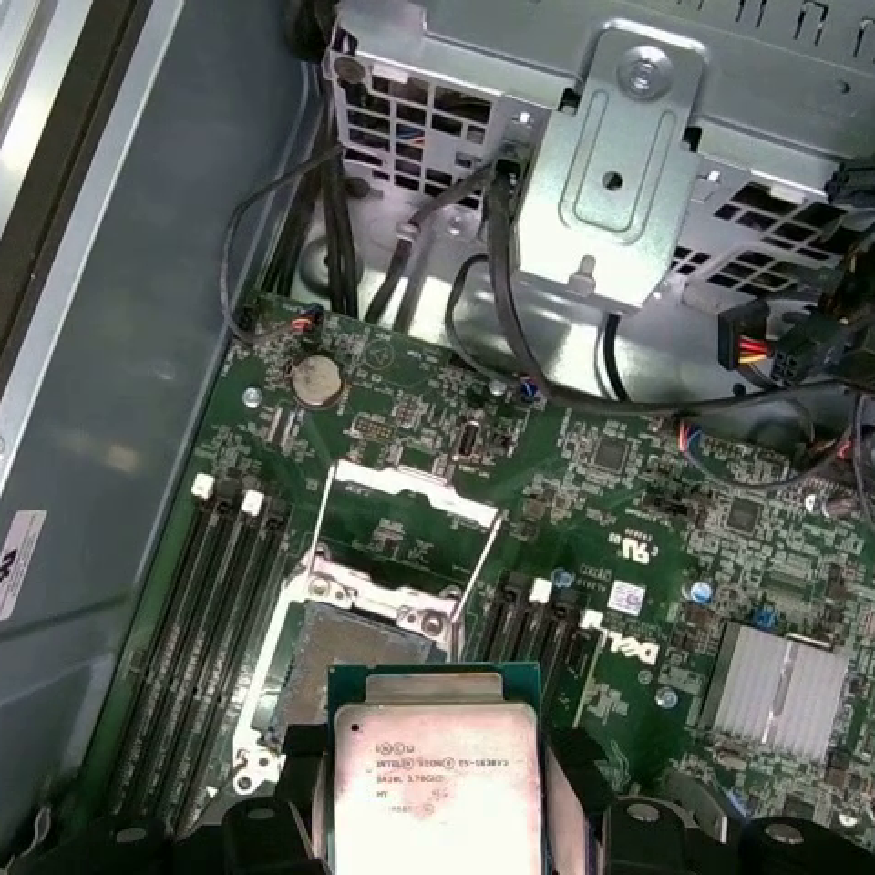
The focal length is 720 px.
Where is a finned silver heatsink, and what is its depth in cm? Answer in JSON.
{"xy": [775, 691], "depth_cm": 27.2}
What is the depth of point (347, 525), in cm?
29.1
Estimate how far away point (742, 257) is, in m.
0.274
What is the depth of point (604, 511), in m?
0.291
